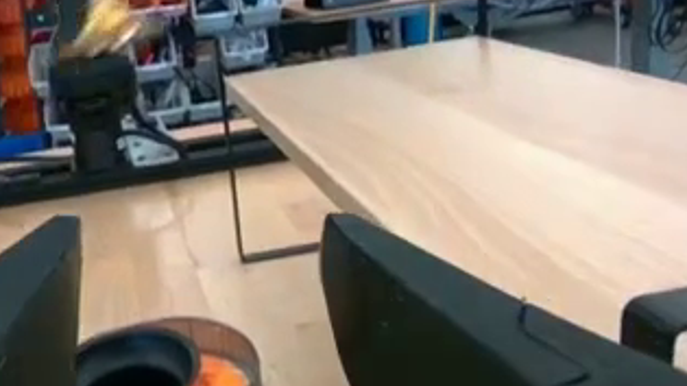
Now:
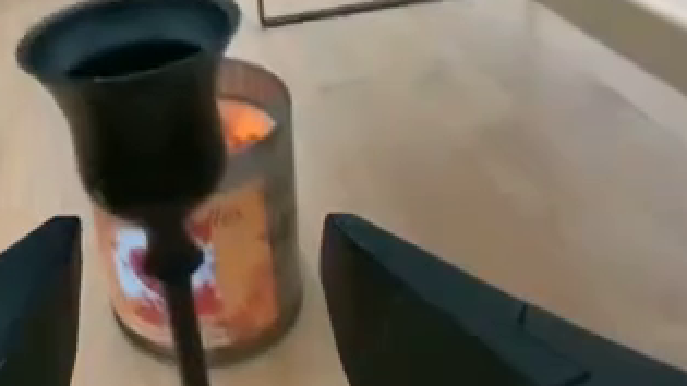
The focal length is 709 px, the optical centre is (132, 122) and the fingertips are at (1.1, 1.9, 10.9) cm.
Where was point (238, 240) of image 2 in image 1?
out of view
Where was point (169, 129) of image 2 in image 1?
out of view
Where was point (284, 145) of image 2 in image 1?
out of view
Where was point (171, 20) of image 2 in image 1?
[155, 351]
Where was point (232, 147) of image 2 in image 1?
out of view
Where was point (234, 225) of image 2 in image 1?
out of view
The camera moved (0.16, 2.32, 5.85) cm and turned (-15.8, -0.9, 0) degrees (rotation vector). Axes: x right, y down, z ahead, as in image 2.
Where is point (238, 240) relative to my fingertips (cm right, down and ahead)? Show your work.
In image 1: out of view, so can't triangulate
Depth by eye ≈ 23.4 cm
Right of the camera = (x - centre x) · depth / focal length = (238 - 132) · 23.4 / 709 = 3.5 cm
Down from the camera = (y - centre y) · depth / focal length = (240 - 122) · 23.4 / 709 = 3.9 cm
From the fingertips = (right, down, depth) - fingertips = (3.5, 3.9, 23.4) - (1.1, 1.9, 10.9) = (2.4, 2.0, 12.5) cm
Would the fingertips close on that exact spot? no
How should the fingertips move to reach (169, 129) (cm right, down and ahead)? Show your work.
In image 1: out of view, so can't triangulate
Depth by eye ≈ 9.3 cm
Right of the camera = (x - centre x) · depth / focal length = (169 - 132) · 9.3 / 709 = 0.5 cm
Down from the camera = (y - centre y) · depth / focal length = (129 - 122) · 9.3 / 709 = 0.1 cm
From the fingertips = (right, down, depth) - fingertips = (0.5, 0.1, 9.3) - (1.1, 1.9, 10.9) = (-0.6, -1.8, -1.6) cm
Would the fingertips close on that exact spot? no
